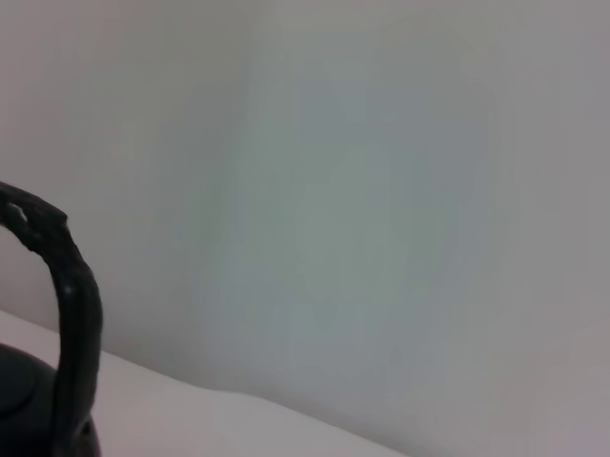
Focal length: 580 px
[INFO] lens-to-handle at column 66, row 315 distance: 7.3 inches
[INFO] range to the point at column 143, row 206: 18.7 inches
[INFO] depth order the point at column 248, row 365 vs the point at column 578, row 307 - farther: the point at column 248, row 365
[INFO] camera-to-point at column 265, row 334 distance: 17.9 inches
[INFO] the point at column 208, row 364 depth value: 18.5 inches
